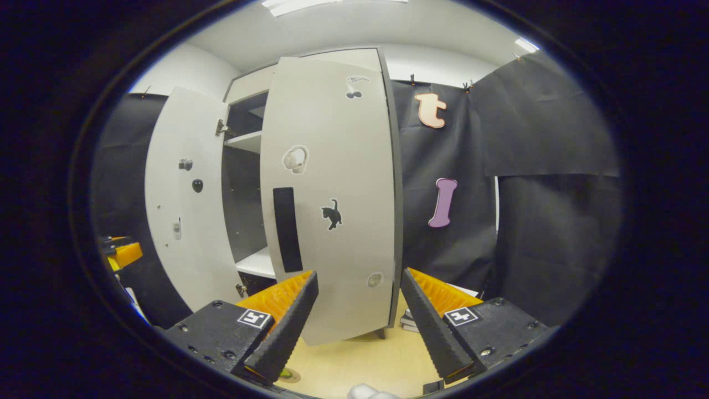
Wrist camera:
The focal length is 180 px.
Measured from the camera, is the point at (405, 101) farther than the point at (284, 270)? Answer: Yes
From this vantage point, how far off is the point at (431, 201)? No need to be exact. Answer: Close to 91 cm.
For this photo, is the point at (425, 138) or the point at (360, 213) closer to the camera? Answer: The closer one is the point at (360, 213).
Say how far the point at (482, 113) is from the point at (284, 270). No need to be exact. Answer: Roughly 122 cm in a straight line.
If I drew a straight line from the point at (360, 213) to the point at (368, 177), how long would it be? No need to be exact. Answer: I'd say 8 cm.
